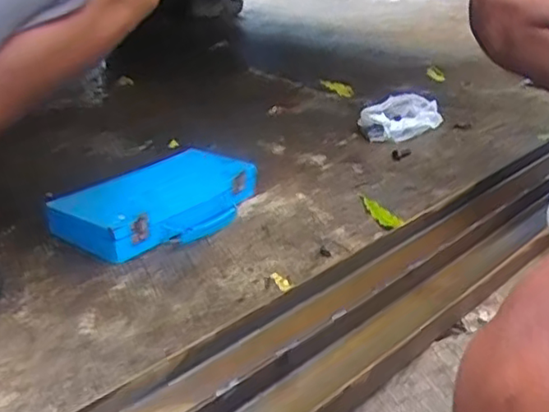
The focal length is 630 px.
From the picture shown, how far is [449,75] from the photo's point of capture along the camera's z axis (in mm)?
1838

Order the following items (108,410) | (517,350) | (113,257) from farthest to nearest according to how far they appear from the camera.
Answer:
(113,257)
(108,410)
(517,350)

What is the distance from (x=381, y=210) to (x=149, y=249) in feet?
1.211

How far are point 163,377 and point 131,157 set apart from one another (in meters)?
0.675

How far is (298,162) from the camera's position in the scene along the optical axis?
120.2 centimetres

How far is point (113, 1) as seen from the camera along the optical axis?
65.6 cm

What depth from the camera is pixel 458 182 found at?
1.132 metres

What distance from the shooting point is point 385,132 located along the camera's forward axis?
130.7 cm

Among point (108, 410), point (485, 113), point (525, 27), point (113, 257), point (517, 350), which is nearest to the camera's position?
point (517, 350)

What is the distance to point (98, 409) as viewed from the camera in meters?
0.578

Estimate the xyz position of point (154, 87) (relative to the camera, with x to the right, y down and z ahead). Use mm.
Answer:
(-312, -309, 1659)

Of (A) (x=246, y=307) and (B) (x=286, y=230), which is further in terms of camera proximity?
(B) (x=286, y=230)

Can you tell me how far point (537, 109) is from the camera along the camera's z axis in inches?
57.13

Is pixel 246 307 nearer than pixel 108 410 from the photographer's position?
No

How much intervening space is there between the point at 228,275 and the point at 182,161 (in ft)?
0.944

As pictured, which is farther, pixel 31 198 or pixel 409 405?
pixel 31 198

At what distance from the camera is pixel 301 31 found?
2865 mm

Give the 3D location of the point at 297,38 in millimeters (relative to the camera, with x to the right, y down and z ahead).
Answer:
(100, -740, 2788)

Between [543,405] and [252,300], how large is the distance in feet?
2.073

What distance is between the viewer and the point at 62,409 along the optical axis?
23.98 inches

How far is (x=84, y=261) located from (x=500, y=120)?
1000 mm

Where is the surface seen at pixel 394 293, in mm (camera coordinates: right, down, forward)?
(148, 107, 776)

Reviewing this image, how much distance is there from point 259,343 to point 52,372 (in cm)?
21.6
